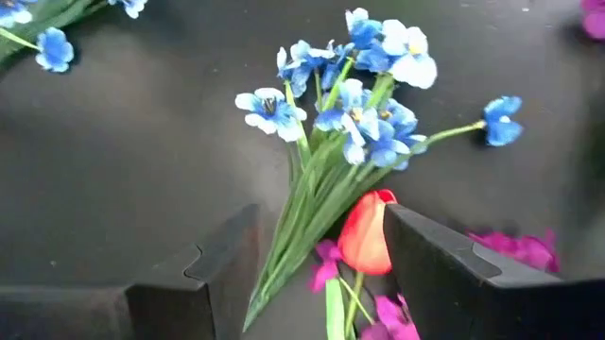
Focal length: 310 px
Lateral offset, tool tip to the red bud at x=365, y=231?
right 2.5 centimeters
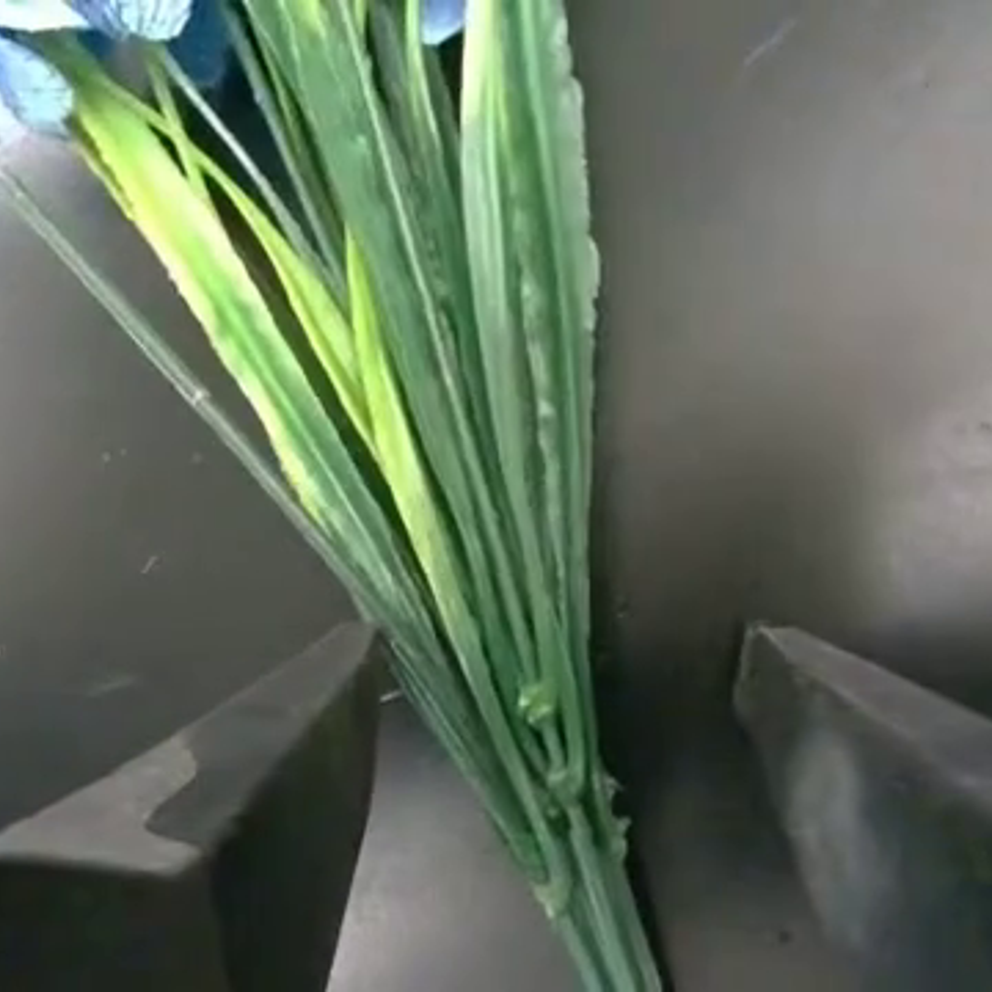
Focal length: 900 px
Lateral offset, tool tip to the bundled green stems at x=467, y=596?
left 1.3 centimeters
